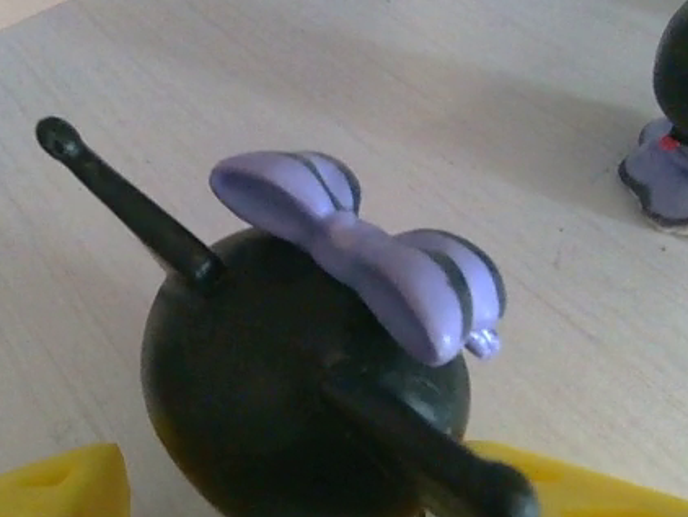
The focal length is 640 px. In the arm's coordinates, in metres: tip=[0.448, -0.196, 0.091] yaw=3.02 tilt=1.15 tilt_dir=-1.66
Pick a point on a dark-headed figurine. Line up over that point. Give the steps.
Dark-headed figurine: at (307, 336)
Where the gripper would land: (288, 475)
Offset right in the picture ≈ 0.004 m
Offset up in the picture ≈ -0.002 m
Picture right, in the arm's axes = (cos(yaw), sin(yaw)) = (cos(3.02), sin(3.02)) = (-0.993, 0.121)
Picture up, in the arm's axes = (-sin(yaw), cos(yaw)) = (-0.121, -0.993)
Move = offset right × picture right + offset up × picture up = 0.004 × (-0.993, 0.121) + (-0.002) × (-0.121, -0.993) = (-0.004, 0.002) m
Target = tip + move = (0.448, -0.196) + (-0.004, 0.002) = (0.444, -0.194) m
Distance to move = √((-0.004)² + 0.002²) = 0.004 m
Lined up already (within 0.02 m)? 0.004 < 0.02, so yes
